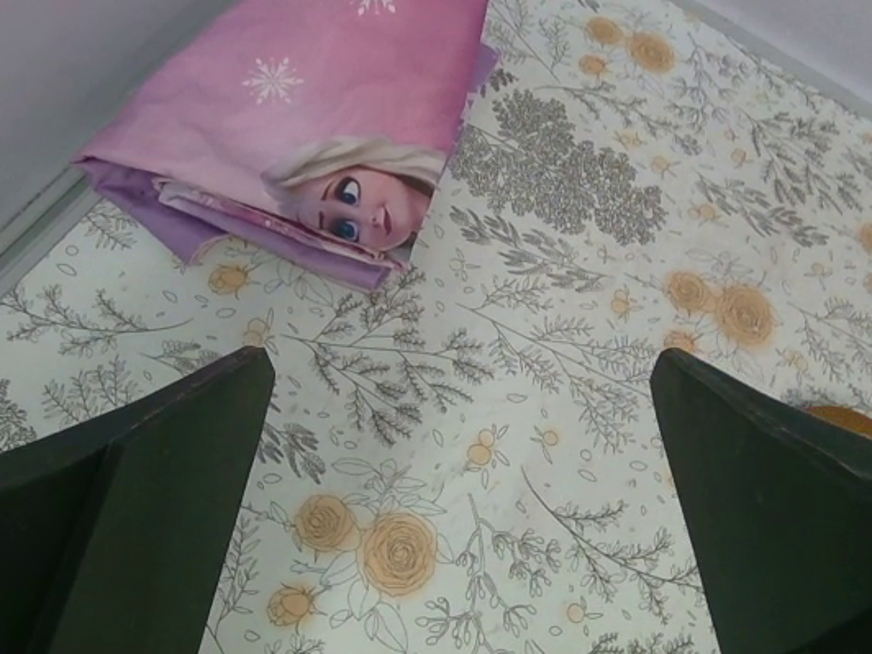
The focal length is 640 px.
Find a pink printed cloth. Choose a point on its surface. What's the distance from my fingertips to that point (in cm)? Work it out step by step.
Where the fingertips would meet: at (459, 364), depth ≈ 14.9 cm
Pink printed cloth: at (295, 131), depth ≈ 36.5 cm
Forward = object depth - fingertip depth = 36.5 - 14.9 = 21.6 cm
Right of the fingertips ≈ -10.0 cm
Down from the fingertips ≈ -10.6 cm
Total distance = √(forward² + right² + down²) = √(21.6² + (-10.0)² + (-10.6)²) = 26.1 cm
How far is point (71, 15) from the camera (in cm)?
33.0
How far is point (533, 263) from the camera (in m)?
0.400
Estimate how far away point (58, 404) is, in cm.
31.2
